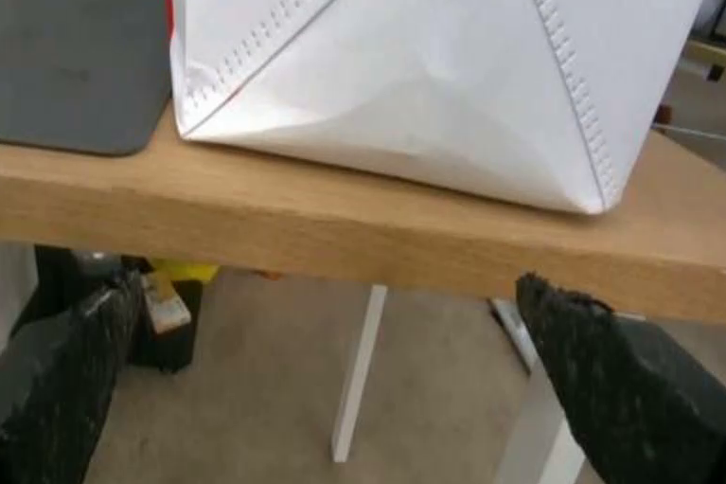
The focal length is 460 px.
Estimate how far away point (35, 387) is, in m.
0.081
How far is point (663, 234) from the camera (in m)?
0.223
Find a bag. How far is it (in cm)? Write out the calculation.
Position in the image: (500, 71)
Edge pixels: (173, 80), (667, 80)
Size in pixels = 667 - 173 = 494 px
Actual size ~ 20.7 cm
Depth = focal length * actual size / size in pixels = 460 * 20.7 / 494 = 19.3 cm
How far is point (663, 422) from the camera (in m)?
0.082
